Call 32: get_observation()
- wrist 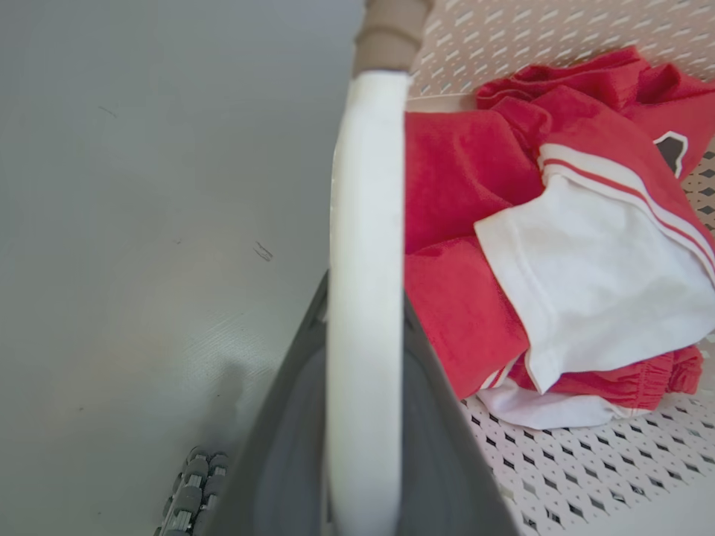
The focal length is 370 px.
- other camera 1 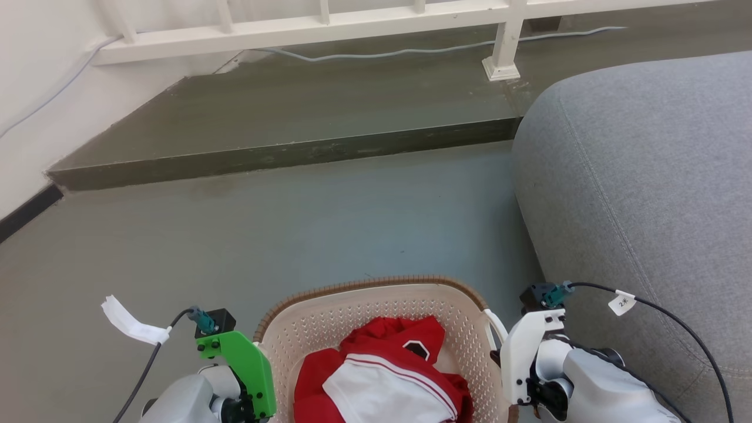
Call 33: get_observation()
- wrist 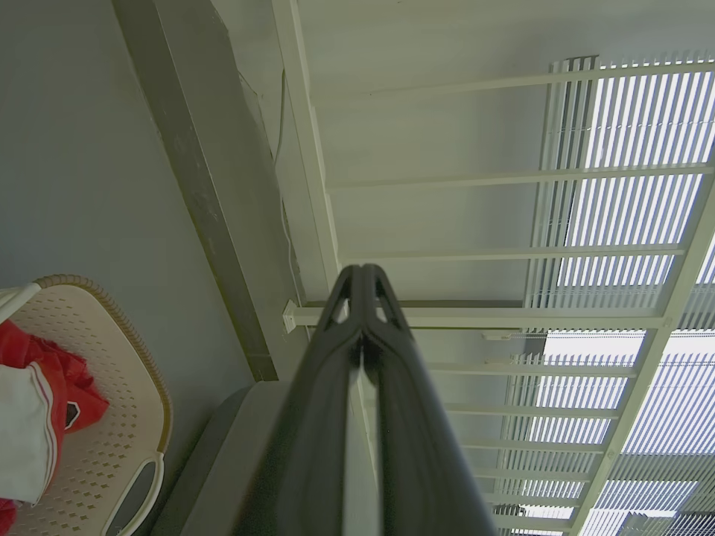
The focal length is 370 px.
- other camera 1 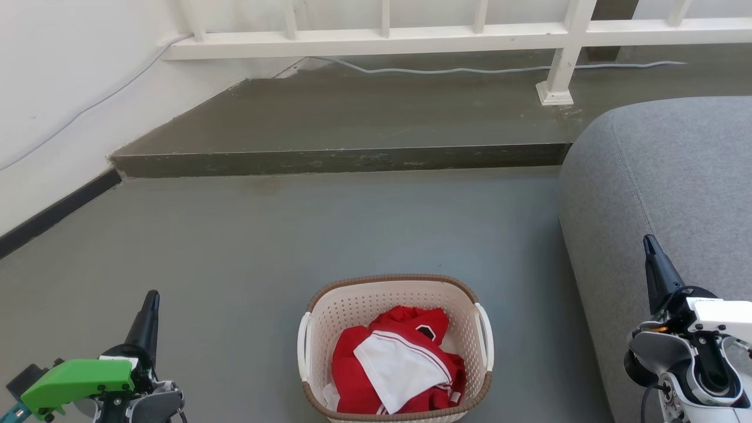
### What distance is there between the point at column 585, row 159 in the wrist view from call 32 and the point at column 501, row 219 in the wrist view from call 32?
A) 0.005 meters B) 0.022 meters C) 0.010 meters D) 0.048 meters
D) 0.048 meters

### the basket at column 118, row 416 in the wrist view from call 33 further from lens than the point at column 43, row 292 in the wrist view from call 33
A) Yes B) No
A) Yes

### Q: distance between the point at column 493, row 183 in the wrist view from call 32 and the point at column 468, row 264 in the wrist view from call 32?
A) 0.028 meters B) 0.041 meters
B) 0.041 meters

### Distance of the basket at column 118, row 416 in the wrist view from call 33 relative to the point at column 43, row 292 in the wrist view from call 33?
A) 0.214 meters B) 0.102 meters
A) 0.214 meters

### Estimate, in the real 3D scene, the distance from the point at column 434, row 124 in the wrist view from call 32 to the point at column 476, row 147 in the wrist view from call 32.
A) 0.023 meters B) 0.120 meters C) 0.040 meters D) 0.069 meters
A) 0.023 meters

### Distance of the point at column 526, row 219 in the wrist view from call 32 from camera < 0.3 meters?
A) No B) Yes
B) Yes

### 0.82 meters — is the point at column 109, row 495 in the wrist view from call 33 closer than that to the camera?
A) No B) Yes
B) Yes

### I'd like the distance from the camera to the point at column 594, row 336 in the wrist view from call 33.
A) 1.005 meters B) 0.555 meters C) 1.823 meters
A) 1.005 meters

